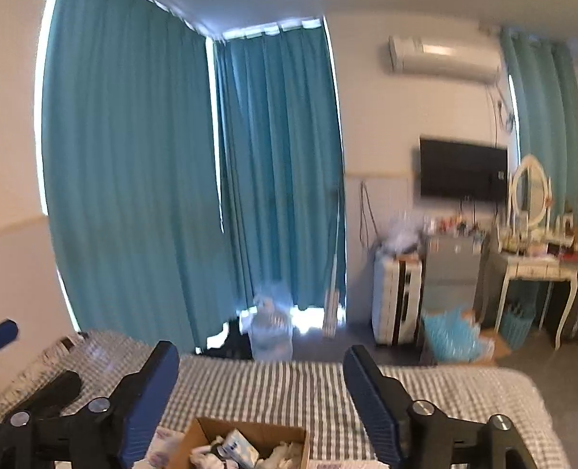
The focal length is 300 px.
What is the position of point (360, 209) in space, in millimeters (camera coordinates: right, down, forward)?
(532, -189, 2152)

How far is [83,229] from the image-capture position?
1.007 m

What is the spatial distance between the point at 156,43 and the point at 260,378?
185.5 cm

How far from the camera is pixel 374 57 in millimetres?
1890

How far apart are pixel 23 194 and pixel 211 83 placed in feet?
6.092

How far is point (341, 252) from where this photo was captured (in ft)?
7.491

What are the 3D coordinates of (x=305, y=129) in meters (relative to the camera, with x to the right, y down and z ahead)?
(0.137, -0.814, 2.184)

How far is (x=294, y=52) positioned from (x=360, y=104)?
678 mm

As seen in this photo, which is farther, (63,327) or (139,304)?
(139,304)

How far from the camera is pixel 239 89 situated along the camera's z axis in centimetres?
218.9

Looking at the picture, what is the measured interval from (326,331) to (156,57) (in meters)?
2.226

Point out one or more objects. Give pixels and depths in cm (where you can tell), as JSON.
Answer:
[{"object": "grey checked bedspread", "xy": [272, 389], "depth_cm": 65.0}, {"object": "dressing table", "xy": [535, 269]}, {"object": "suitcase", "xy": [396, 301], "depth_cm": 178.0}, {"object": "water jug", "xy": [272, 331]}]

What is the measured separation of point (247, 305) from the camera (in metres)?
2.516

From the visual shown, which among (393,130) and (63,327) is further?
(393,130)

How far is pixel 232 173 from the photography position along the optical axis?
7.544 ft

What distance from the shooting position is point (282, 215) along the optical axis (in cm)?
233.4

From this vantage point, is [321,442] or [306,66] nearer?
[321,442]

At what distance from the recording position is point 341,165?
220.1 cm
